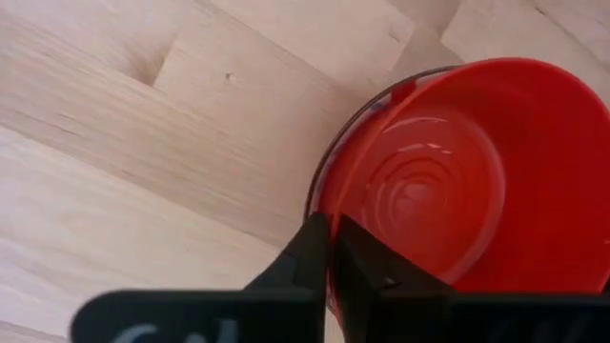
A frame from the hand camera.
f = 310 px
Question: Find the depth of the red bowl at <448, 171>.
1) 145 mm
2) 69 mm
Answer: 1) 145 mm

Question: Kindly provide the distance between the red bowl at <448, 171> and the surface at <247, 131>.
1) 190 mm
2) 366 mm
3) 99 mm
4) 51 mm
Answer: 3) 99 mm

Question: distance from camera to the surface at <557, 302>?
1) 34 mm
2) 23 mm
3) 50 mm
4) 73 mm
Answer: 1) 34 mm

